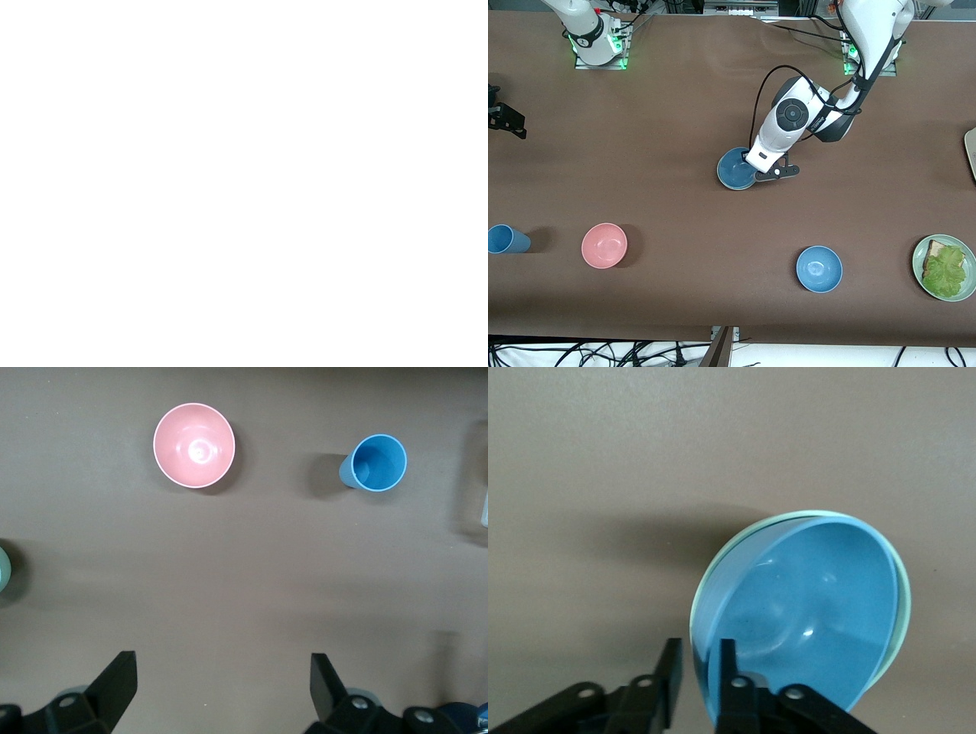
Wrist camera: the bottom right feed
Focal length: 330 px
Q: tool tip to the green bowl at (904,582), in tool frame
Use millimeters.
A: 138 mm to the right, 25 mm up, 63 mm forward
